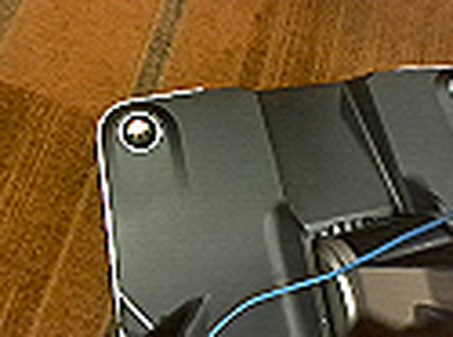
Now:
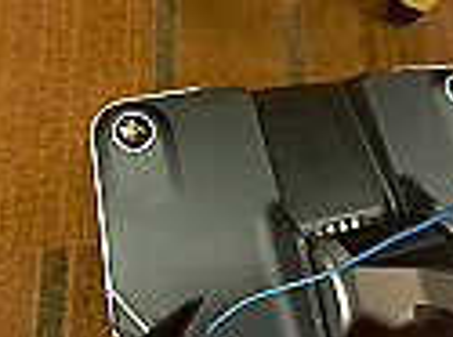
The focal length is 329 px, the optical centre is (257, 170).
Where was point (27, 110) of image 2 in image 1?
[73, 47]
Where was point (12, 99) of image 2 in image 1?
[64, 35]
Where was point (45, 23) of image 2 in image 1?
out of view
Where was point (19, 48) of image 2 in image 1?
out of view
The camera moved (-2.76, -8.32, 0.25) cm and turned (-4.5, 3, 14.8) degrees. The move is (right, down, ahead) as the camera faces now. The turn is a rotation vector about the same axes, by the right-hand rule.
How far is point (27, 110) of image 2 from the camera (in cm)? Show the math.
In image 1: (73, 47)
Lens distortion: small
Corrected for the turn = (73, 47) rotated by (4.5, -3, -14.8) degrees = (13, 70)
Shift in y = 70 - 110 = -40 px
Pixels from centre = 70 - 170 = -100 px
Depth = (focal length × move down - pixels from centre × move ahead) / shift = (329 × (-8.32) - (-100) × 0.25) / (-40) = (-2737.28 - (-25)) / (-40) = -2712.28 / (-40) = 67.8 cm
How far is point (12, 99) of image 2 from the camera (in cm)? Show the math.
In image 1: (64, 35)
Lens distortion: small
Corrected for the turn = (64, 35) rotated by (4.5, -3, -14.8) degrees = (0, 59)
Shift in y = 59 - 99 = -40 px
Pixels from centre = 59 - 170 = -111 px
Depth = (focal length × move down - pixels from centre × move ahead) / shift = (329 × (-8.32) - (-111) × 0.25) / (-40) = (-2737.28 - (-27.75)) / (-40) = -2709.53 / (-40) = 67.7 cm
